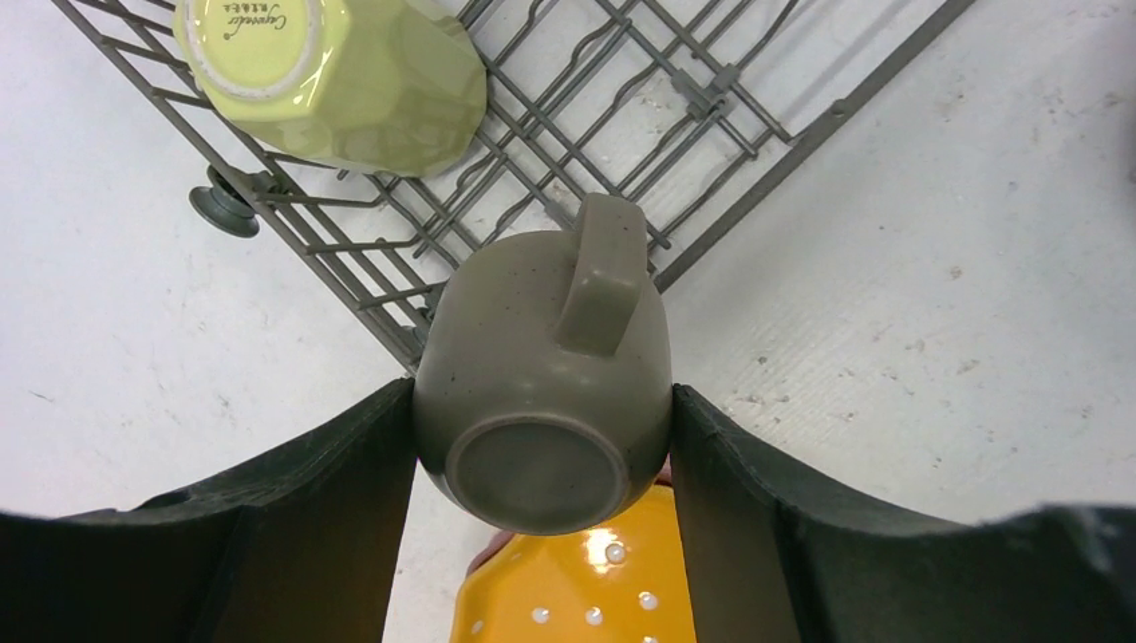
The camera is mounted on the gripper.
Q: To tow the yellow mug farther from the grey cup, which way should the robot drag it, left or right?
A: left
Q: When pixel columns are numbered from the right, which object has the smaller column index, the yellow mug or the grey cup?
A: the grey cup
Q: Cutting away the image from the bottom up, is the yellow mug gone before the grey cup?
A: no
